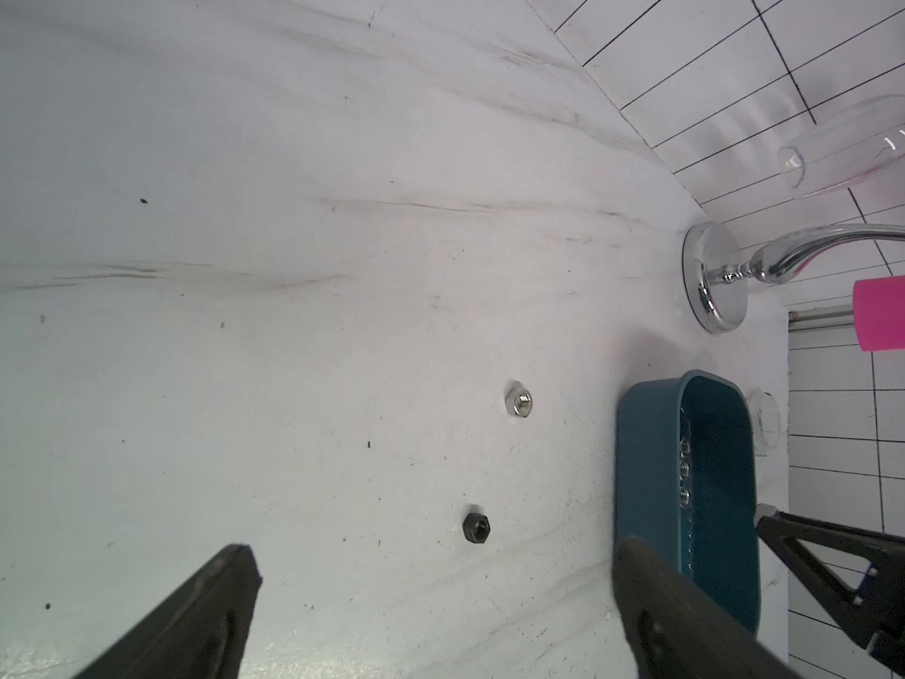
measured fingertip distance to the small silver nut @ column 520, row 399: 25 cm
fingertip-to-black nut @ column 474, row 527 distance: 21 cm
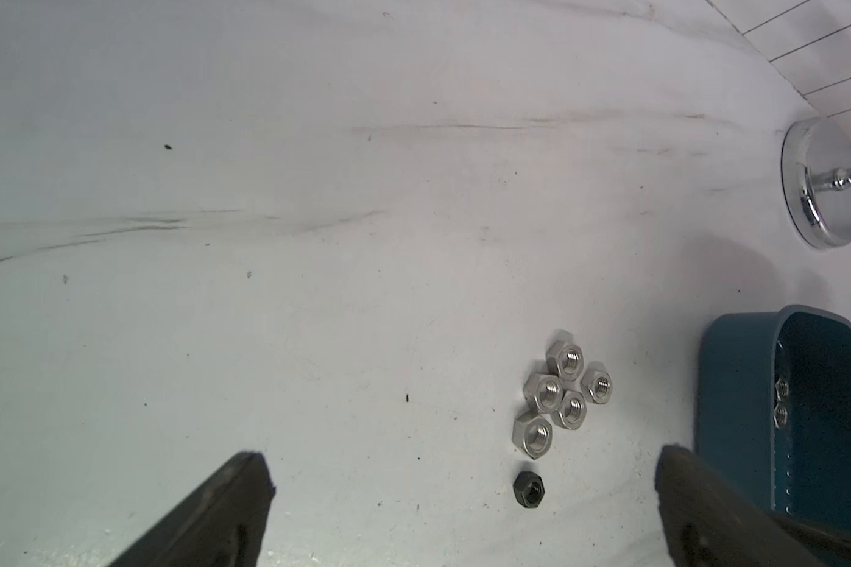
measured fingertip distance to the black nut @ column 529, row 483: 21 cm
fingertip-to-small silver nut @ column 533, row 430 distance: 21 cm
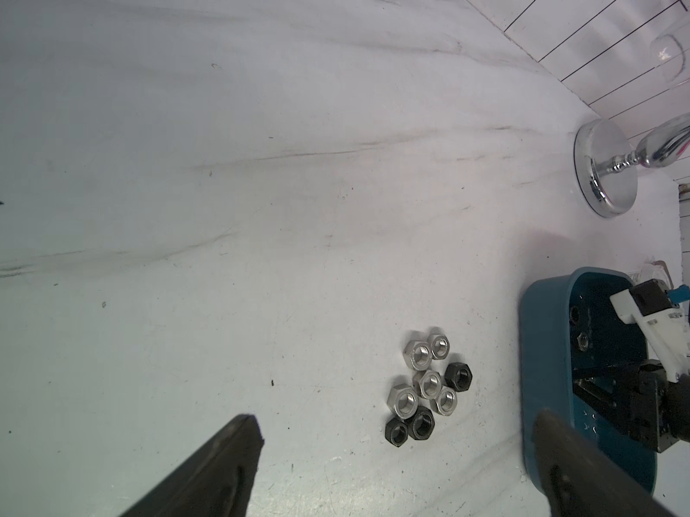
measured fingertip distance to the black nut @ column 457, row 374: 22 cm
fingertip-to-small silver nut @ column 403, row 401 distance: 18 cm
